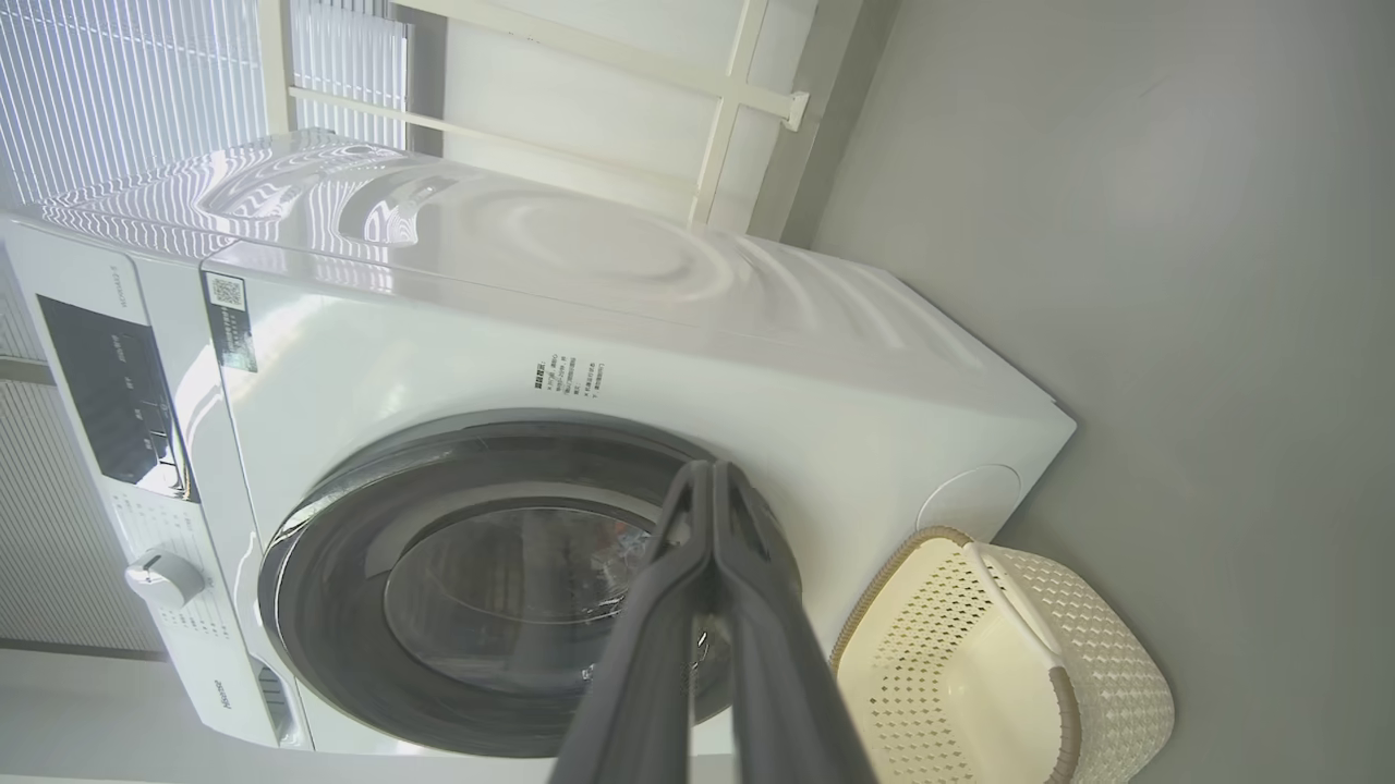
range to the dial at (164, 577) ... 17in
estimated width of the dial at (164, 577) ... 2in
